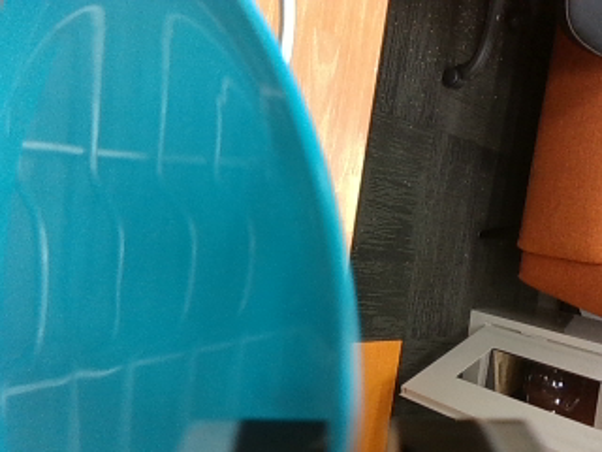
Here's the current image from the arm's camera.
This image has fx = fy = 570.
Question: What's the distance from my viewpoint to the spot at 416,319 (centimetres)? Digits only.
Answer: 163.3

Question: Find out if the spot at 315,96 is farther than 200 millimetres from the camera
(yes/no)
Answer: yes

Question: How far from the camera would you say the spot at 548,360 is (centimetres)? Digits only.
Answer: 161.8

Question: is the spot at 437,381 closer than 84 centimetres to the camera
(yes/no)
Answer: no

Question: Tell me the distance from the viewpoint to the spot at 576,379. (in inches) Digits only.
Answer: 67.5

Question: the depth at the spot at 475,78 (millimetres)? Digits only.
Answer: 1649

